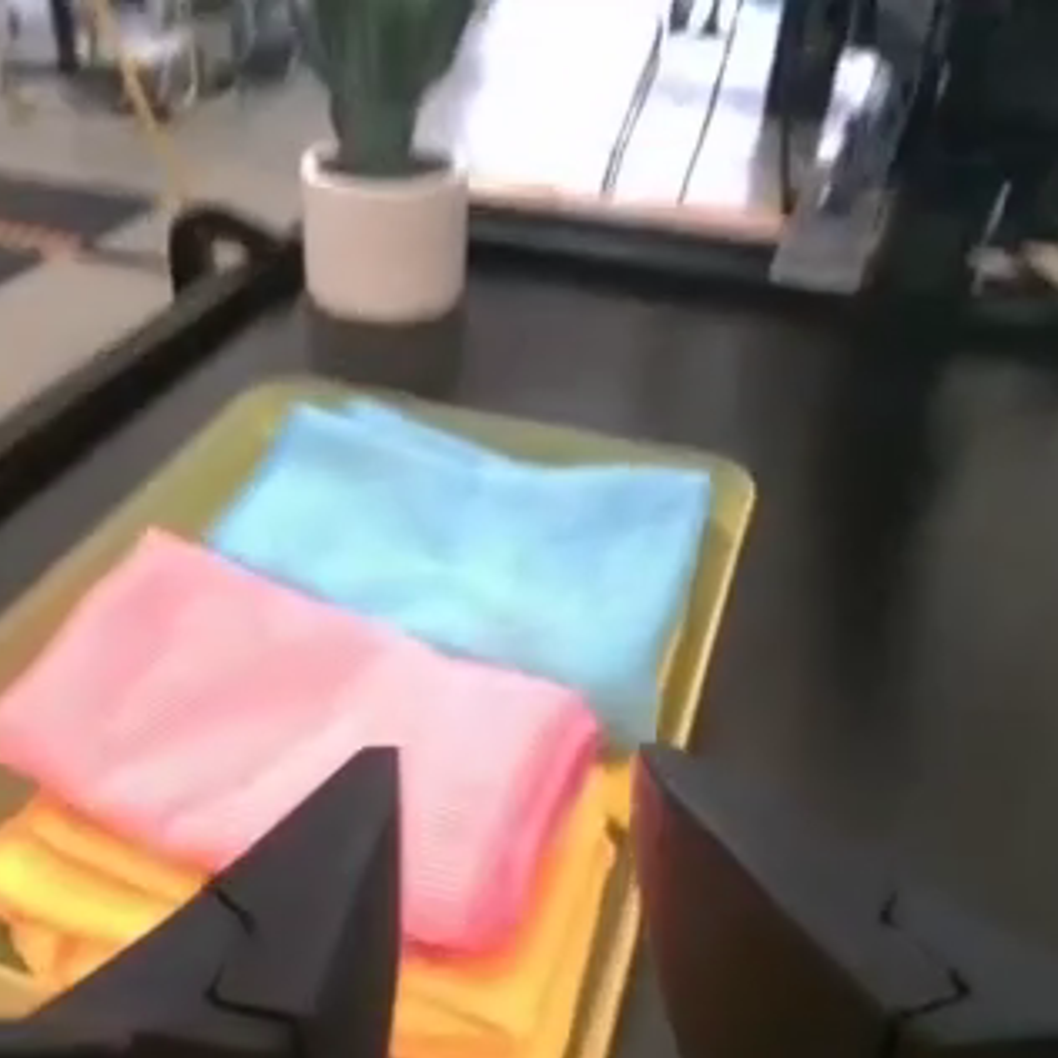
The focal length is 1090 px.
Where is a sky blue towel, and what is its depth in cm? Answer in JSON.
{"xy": [523, 564], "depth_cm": 34.6}
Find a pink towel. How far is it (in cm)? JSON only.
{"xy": [209, 688], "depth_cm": 28.9}
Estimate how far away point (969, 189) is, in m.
0.598
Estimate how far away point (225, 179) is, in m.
3.532
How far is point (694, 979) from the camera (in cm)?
8.9
